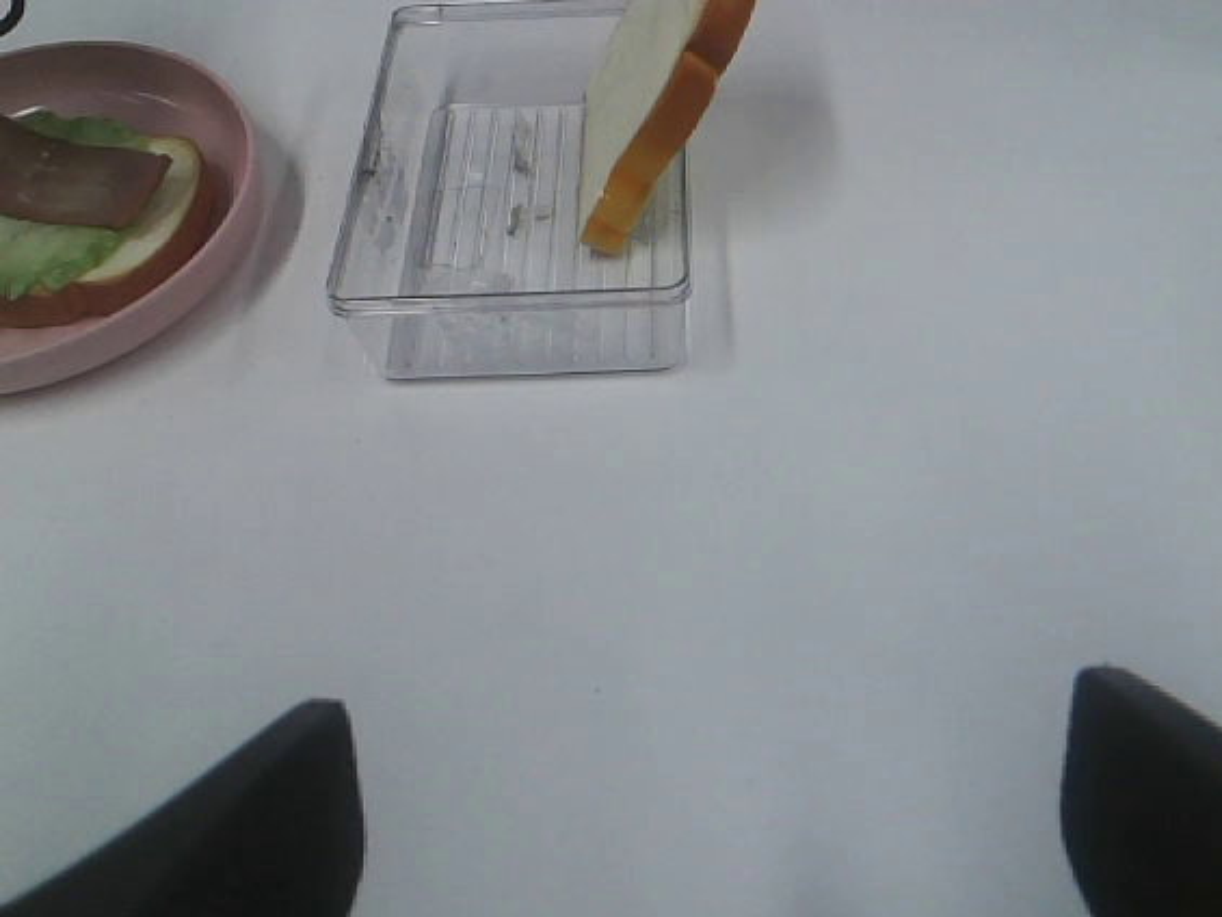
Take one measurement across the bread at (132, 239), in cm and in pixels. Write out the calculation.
Physical size ≈ 9.4 cm
Edge pixels: (51, 325), (204, 163)
Apparent size = √((204 - 51)² + (325 - 163)²) = 223 px
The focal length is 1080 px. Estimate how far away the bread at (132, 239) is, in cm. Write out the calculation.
Depth = focal length × physical size / apparent size = 1080 × 9.4 / 223 = 45.5 cm
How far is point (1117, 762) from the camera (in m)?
0.107
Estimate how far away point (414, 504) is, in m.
0.398
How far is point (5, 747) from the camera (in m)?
0.350
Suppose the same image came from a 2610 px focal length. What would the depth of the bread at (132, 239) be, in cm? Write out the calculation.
Depth = focal length × physical size / apparent size = 2610 × 9.4 / 223 = 110.0 cm
